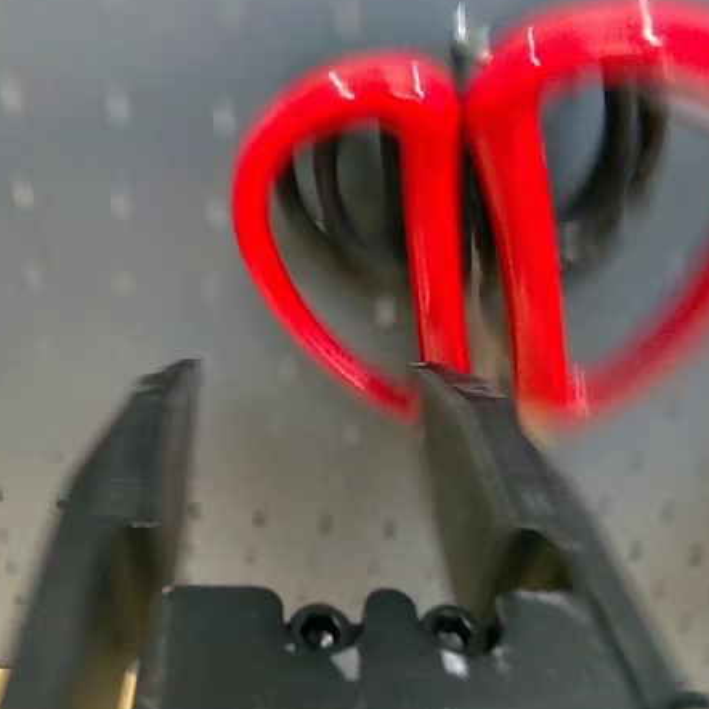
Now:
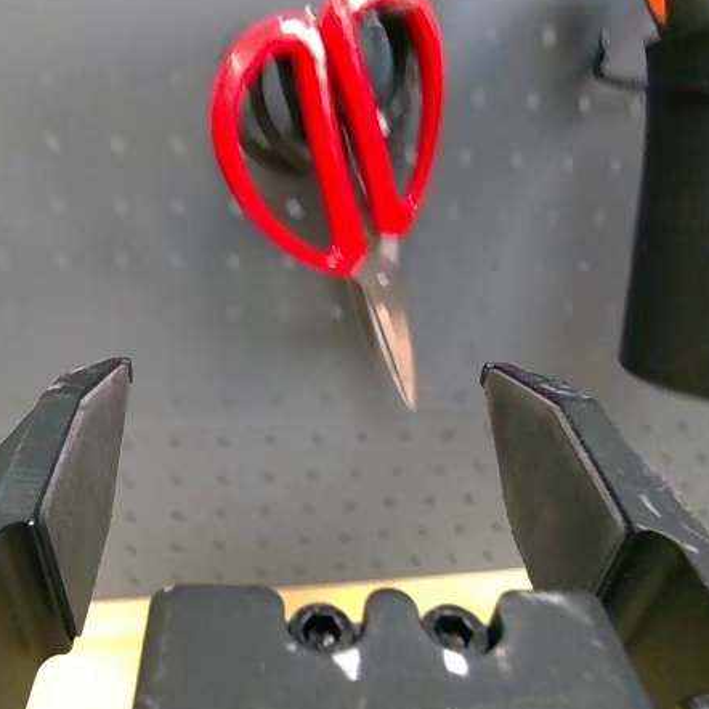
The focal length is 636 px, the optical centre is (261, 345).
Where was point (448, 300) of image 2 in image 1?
[585, 441]
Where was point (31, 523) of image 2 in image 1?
on the gripper
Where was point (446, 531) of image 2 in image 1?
hidden
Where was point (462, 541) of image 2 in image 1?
hidden
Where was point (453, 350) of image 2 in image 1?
hidden
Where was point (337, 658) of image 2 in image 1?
on the gripper
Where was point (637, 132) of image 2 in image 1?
out of view
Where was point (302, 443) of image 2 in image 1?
[349, 567]
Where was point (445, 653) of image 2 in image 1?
on the gripper
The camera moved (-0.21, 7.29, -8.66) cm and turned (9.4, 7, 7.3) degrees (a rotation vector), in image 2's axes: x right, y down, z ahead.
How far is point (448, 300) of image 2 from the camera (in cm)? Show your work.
Match in image 1: (585, 441)
Lens distortion: small
With the camera's turn undone = (585, 441) rotated by (-9.4, -7, -7.3) degrees = (517, 506)
Disparity in y = 506 - 300 = 206 px
Pixels from centre = 506 - 345 = 161 px
Depth = (focal length * move down - pixels from centre * move ahead) / disparity = (636 * 7.29 - 161 * (-8.66)) / 206 = (4636.44 - (-1394.26)) / 206 = 6030.7 / 206 = 29.3 cm
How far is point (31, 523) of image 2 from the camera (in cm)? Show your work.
Match in image 1: it moves with the camera, so can't triangulate
Depth by eye ≈ 7.8 cm
